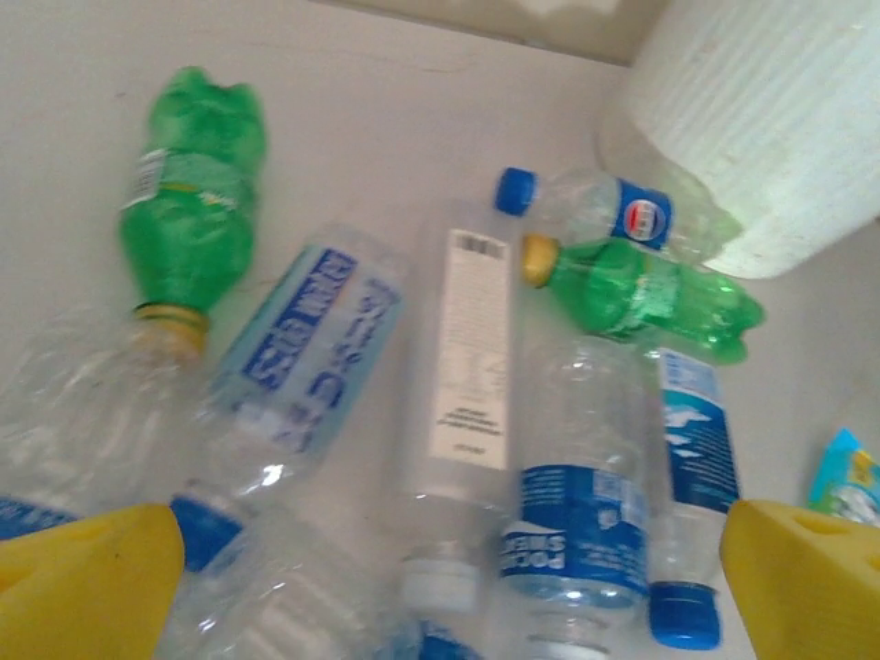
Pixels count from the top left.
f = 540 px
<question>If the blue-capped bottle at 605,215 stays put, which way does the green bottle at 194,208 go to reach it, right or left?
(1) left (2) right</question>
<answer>2</answer>
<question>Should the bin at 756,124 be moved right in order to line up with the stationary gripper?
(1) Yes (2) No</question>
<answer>2</answer>
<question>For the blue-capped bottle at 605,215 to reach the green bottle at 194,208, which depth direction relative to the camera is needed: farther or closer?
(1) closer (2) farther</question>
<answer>1</answer>
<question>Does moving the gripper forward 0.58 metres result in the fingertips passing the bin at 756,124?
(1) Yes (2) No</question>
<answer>1</answer>
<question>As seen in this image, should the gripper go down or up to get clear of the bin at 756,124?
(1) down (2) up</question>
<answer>1</answer>
